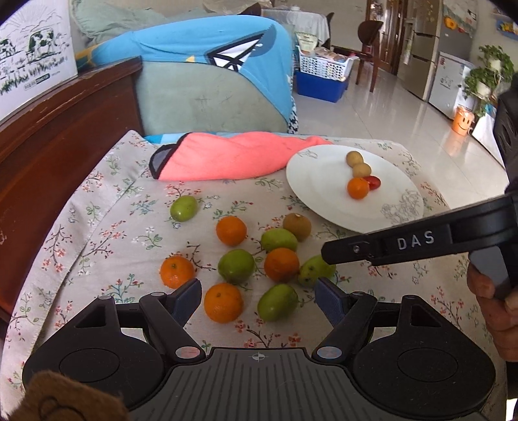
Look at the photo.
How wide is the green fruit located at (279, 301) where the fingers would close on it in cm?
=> 3.6 centimeters
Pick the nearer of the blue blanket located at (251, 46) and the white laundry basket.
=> The blue blanket
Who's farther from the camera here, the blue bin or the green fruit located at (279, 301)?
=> The blue bin
